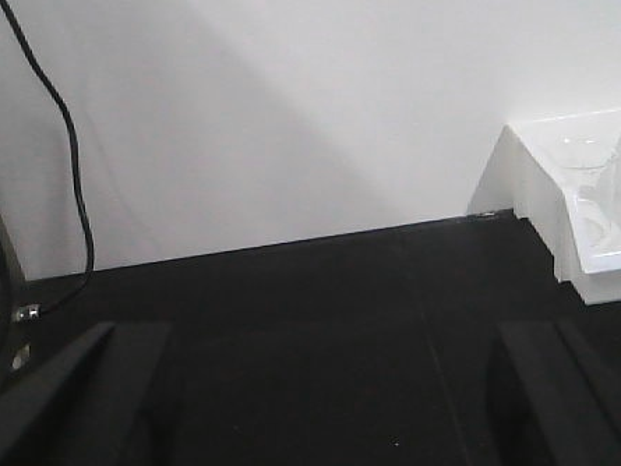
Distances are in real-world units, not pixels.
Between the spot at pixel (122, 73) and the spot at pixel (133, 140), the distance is 0.076 metres.
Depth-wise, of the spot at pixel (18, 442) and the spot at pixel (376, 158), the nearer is the spot at pixel (18, 442).
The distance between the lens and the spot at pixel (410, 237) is 0.798 metres.
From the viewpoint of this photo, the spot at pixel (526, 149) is 0.710 metres away.
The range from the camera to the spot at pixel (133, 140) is 0.767 metres.
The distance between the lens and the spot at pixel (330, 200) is 0.811 metres.
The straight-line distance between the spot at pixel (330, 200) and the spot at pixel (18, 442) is 0.735 metres.
